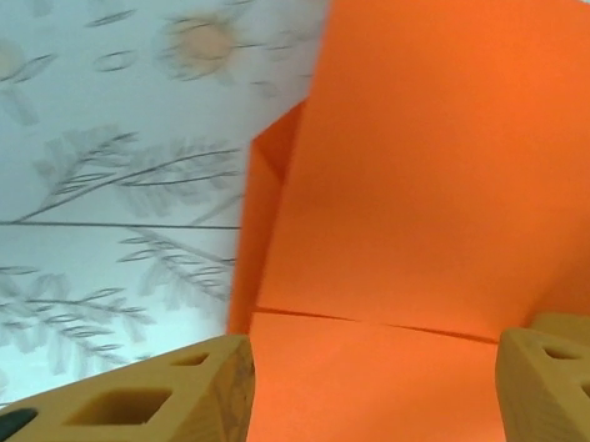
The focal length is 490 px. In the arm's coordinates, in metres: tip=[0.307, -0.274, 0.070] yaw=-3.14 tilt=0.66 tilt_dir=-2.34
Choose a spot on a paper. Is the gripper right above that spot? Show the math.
Paper: at (470, 160)
Where the gripper would land: (313, 315)
Error right in the image ≈ 0.040 m
Error up in the image ≈ 0.038 m
Image right, in the arm's axes = (cos(yaw), sin(yaw)) = (cos(-3.14), sin(-3.14)) = (-1.000, -0.002)
Image up, in the arm's axes = (-sin(yaw), cos(yaw)) = (0.002, -1.000)
Move = error right × image right + error up × image up = 0.040 × (-1.000, -0.002) + 0.038 × (0.002, -1.000) = (-0.040, -0.038) m
Target = tip + move = (0.307, -0.274) + (-0.040, -0.038) = (0.267, -0.312) m
Length of the move = √((-0.040)² + (-0.038)²) = 0.055 m
Lined up (within 0.02 m)? 0.055 ≥ 0.02, so no
